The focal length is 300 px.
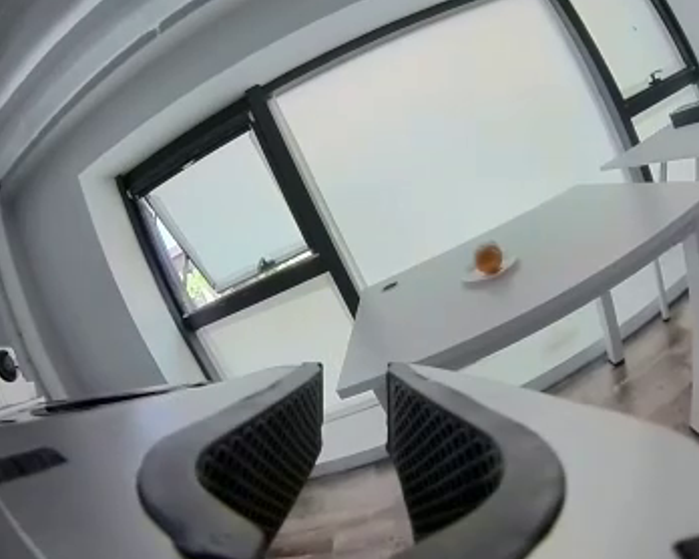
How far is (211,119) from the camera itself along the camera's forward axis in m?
1.275

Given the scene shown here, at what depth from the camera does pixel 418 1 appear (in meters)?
0.967

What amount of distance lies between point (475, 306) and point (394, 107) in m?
1.087

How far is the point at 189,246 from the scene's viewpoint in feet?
5.506

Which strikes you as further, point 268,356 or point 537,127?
point 268,356

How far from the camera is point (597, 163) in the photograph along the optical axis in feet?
4.053

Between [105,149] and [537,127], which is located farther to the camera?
[537,127]

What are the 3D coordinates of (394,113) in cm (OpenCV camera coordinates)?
(21.6, -76.8, 126.7)

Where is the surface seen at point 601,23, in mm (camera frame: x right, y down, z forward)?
(1413, -1306, 978)

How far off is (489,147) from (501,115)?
0.177 meters

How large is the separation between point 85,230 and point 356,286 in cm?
133.5

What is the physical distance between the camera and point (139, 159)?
4.370 feet

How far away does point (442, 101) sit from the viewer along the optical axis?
123.2cm

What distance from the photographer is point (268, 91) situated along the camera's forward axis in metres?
1.226

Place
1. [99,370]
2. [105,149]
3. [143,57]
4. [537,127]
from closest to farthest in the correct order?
[143,57], [105,149], [537,127], [99,370]

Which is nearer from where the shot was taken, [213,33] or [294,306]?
[213,33]

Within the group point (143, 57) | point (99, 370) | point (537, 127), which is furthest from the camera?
point (99, 370)

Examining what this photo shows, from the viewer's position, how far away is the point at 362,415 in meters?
1.544

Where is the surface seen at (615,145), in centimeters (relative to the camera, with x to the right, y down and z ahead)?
(141.8, -62.7, 118.3)

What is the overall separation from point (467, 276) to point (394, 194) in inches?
29.35

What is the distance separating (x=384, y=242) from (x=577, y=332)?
3.320ft

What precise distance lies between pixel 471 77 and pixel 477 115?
0.646 feet

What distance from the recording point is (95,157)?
1.089m
